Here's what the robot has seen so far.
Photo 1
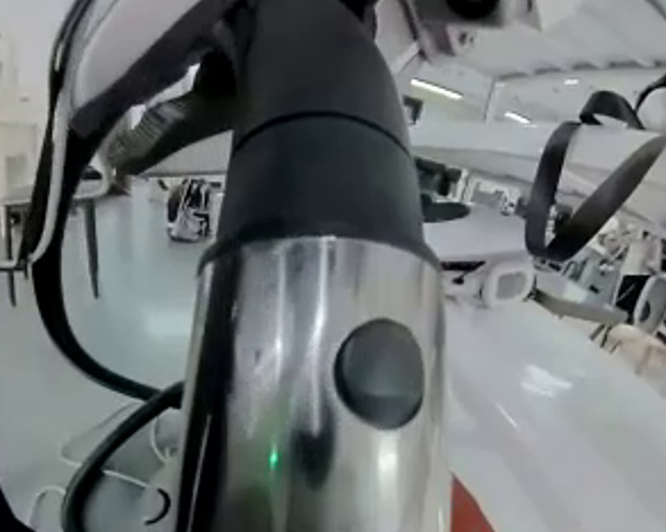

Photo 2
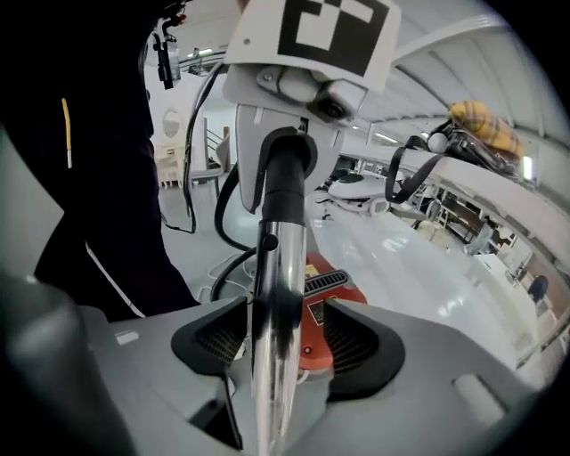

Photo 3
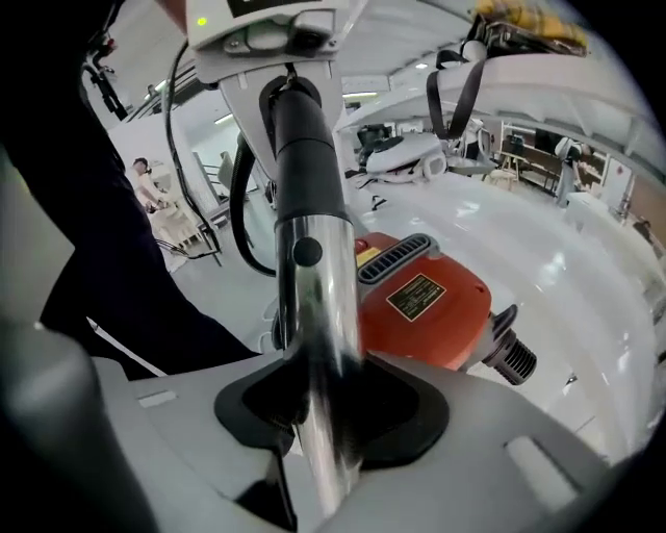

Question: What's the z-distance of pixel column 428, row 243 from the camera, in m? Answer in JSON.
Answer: {"result_m": 0.164}

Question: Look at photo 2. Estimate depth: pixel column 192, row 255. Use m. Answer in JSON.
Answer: {"result_m": 0.852}

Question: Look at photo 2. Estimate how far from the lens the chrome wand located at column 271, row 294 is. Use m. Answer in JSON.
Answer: {"result_m": 0.092}

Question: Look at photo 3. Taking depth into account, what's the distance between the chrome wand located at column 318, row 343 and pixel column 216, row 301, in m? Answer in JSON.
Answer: {"result_m": 1.223}

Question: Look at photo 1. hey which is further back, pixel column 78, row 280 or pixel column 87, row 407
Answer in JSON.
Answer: {"result": "pixel column 78, row 280"}

